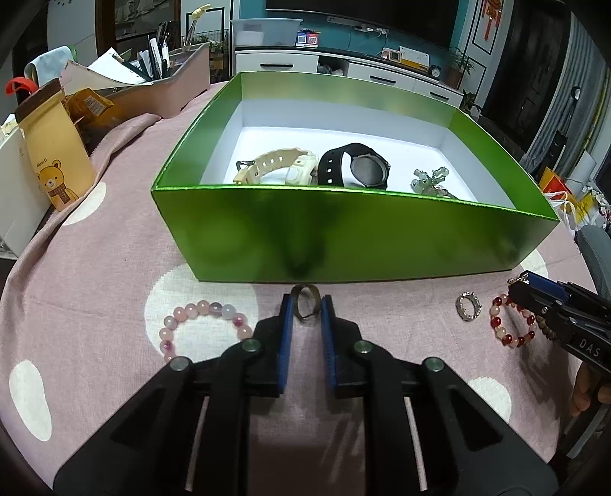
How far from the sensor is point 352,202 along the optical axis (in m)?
0.085

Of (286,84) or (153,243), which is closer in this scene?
(153,243)

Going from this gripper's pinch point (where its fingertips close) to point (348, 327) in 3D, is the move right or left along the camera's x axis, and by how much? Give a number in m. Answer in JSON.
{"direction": "right", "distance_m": 0.018}

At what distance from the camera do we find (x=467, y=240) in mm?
110

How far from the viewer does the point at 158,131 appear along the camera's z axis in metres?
0.245

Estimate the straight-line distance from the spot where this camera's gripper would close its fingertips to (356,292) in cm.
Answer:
3.2

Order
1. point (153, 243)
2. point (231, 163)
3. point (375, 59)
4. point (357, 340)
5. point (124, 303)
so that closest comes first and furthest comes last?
point (357, 340) < point (124, 303) < point (153, 243) < point (231, 163) < point (375, 59)

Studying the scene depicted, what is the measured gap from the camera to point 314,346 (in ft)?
0.380

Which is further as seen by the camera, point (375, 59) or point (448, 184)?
point (375, 59)

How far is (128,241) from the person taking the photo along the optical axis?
0.461ft

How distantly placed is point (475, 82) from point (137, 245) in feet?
9.770

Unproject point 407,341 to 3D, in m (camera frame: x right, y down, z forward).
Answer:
(0.060, 0.059, 0.120)

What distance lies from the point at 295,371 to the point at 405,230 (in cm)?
8.8

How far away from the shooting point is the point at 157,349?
101 mm

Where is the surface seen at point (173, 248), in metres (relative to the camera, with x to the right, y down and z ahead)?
(-0.090, 0.005, 0.142)

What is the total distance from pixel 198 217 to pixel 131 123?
0.278m

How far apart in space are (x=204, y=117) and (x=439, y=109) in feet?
0.887

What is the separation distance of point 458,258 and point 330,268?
8.5 cm

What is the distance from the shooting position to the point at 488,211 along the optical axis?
9.1 cm

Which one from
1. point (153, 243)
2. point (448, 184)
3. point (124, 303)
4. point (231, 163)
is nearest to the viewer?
point (124, 303)

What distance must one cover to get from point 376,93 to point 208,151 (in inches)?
7.80

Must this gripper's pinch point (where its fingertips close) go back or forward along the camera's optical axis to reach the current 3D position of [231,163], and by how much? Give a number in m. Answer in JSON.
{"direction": "forward", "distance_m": 0.068}

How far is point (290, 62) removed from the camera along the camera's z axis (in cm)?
130.7

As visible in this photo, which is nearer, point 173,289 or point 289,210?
point 289,210

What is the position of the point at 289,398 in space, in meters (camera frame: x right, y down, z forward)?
(-0.008, 0.077, 0.097)

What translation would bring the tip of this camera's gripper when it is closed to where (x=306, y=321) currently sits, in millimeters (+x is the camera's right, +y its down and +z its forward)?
(1, 9, -6)

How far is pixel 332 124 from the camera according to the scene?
25.3 cm
